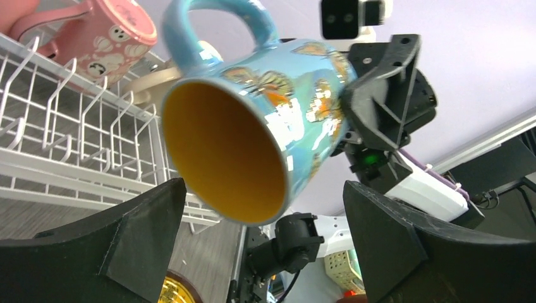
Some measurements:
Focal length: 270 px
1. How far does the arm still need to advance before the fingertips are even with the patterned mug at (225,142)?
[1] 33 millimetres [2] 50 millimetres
1
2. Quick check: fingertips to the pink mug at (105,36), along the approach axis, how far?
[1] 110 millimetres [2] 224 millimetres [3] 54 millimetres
2
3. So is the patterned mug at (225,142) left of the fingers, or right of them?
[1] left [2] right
1
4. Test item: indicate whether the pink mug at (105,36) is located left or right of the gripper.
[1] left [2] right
1
